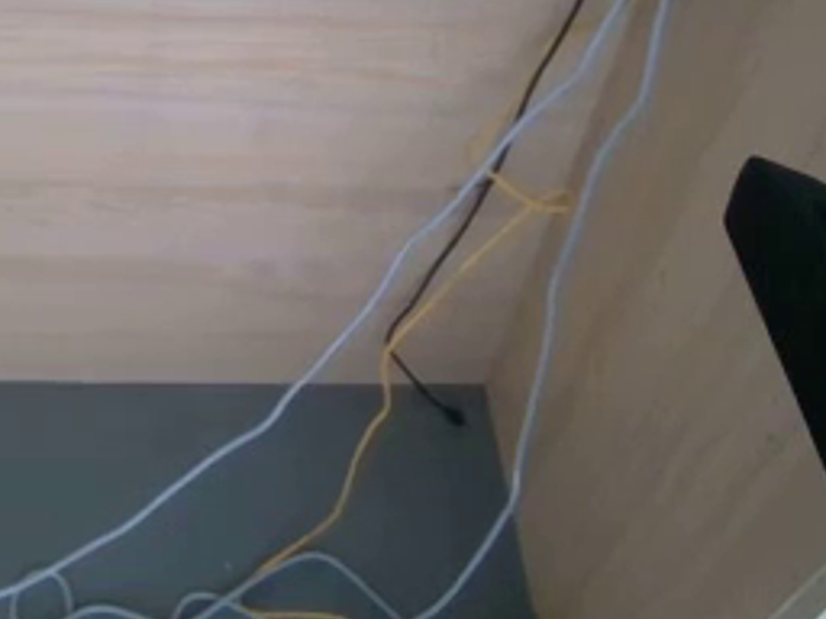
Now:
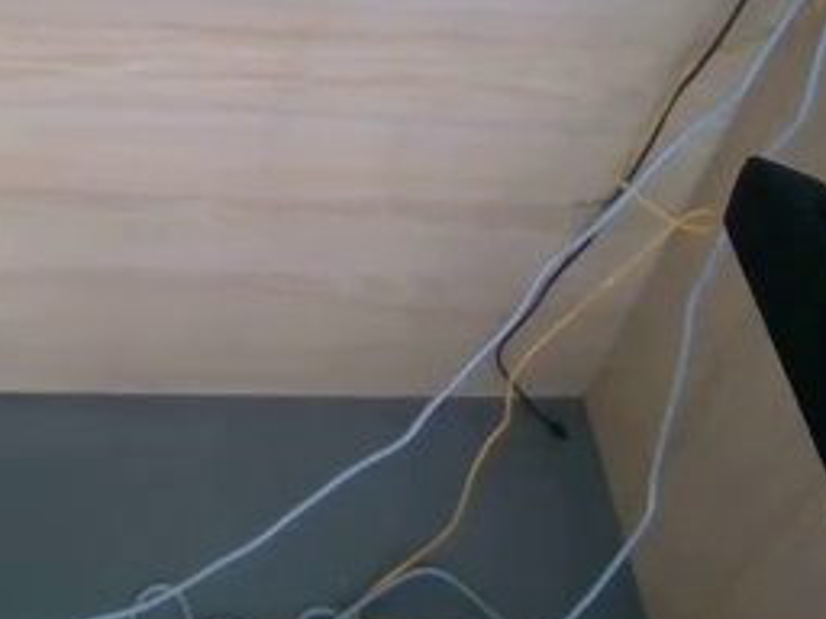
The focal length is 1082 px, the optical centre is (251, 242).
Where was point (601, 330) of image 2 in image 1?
[491, 317]
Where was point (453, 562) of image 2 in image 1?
[338, 547]
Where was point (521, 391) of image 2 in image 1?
[414, 378]
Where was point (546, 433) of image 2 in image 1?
[444, 421]
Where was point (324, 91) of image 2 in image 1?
[182, 74]
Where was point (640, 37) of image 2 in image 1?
[492, 18]
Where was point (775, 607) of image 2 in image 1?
[630, 587]
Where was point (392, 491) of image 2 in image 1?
[281, 477]
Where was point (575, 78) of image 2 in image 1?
[433, 61]
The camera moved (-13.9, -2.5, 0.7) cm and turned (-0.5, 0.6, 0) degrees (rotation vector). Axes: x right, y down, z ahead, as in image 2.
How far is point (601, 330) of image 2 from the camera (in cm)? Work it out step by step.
In image 1: (491, 317)
Lens distortion: small
Without the rotation = (491, 317) rotated by (0.5, -0.6, 0) degrees = (479, 307)
Shift in x = 479 - 601 = -122 px
Pixels from centre = 479 - 251 = 228 px
Depth = (focal length · move right - pixels from centre · move ahead) / shift = (1082 · (-13.9) - 228 · 0.7) / (-122) = (-15039.8 - 159.6) / (-122) = -15199.4 / (-122) = 124.6 cm
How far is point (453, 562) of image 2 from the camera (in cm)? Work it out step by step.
In image 1: (338, 547)
Lens distortion: small
Without the rotation = (338, 547) rotated by (0.5, -0.6, 0) degrees = (326, 537)
Shift in x = 326 - 453 = -127 px
Pixels from centre = 326 - 251 = 75 px
Depth = (focal length · move right - pixels from centre · move ahead) / shift = (1082 · (-13.9) - 75 · 0.7) / (-127) = (-15039.8 - 52.5) / (-127) = -15092.3 / (-127) = 118.8 cm
